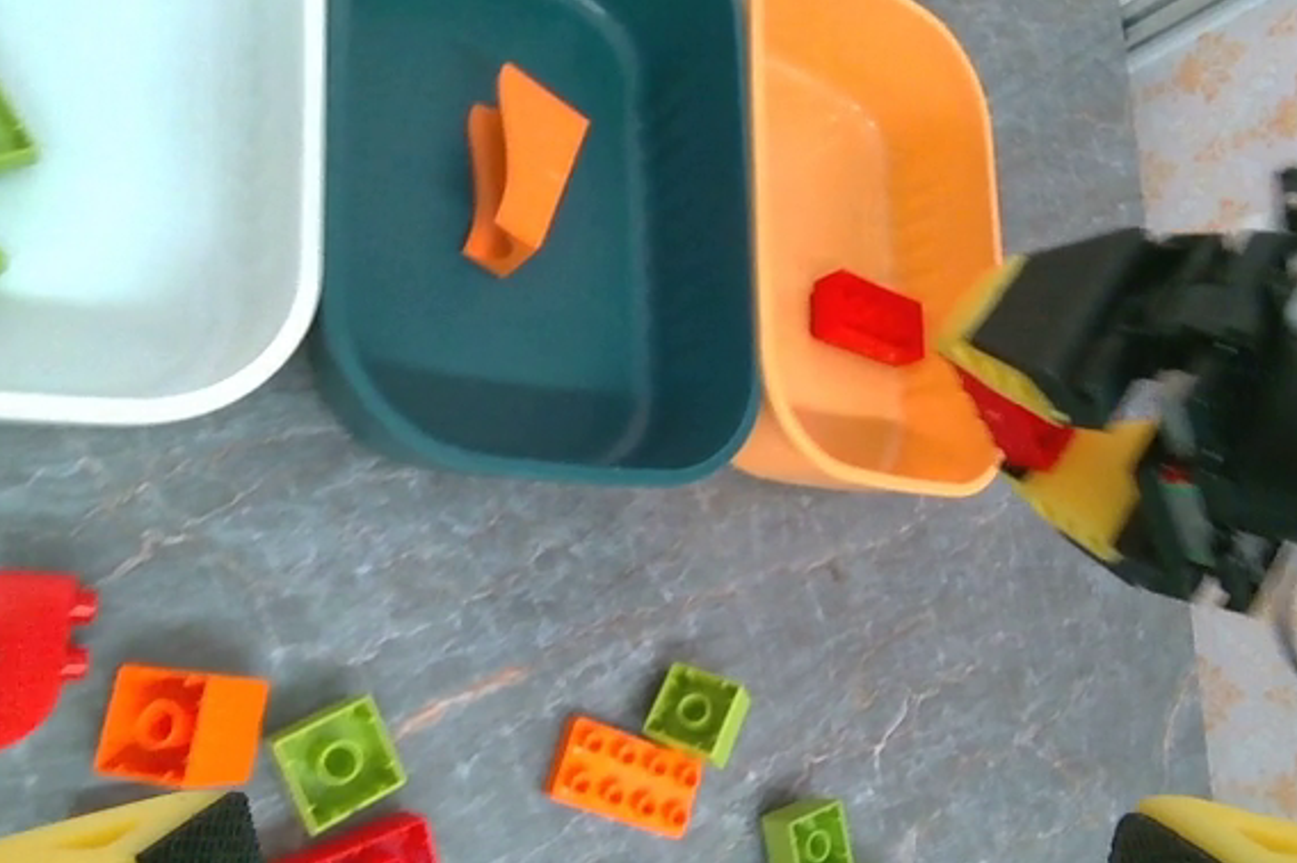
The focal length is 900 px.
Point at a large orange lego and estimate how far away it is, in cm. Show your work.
Location: (608, 775)
Opposite edges: (614, 817), (638, 739)
Size in the image = √((638 - 614)² + (817 - 739)²) = 82 px
Real size ≈ 3.2 cm
Distance = focal length × real size / size in the image = 900 × 3.2 / 82 = 35.1 cm
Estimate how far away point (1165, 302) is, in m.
0.26
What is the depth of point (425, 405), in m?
0.33
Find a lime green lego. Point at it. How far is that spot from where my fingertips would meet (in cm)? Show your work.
Where the fingertips would meet: pixel (683, 836), depth ≈ 9.4 cm
Lime green lego: pixel (341, 765), depth ≈ 28.7 cm
Forward = object depth - fingertip depth = 28.7 - 9.4 = 19.3 cm
Right of the fingertips ≈ -10.7 cm
Down from the fingertips ≈ 4.9 cm
Straight-line distance = √(forward² + right² + down²) = √(19.3² + (-10.7)² + 4.9²) = 22.6 cm
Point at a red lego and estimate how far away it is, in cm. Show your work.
Location: (26, 663)
Opposite edges: (18, 740), (46, 573)
Size in the image = √((46 - 18)² + (740 - 573)²) = 169 px
Real size ≈ 4.3 cm
Distance = focal length × real size / size in the image = 900 × 4.3 / 169 = 22.9 cm
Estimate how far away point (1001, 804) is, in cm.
49.8
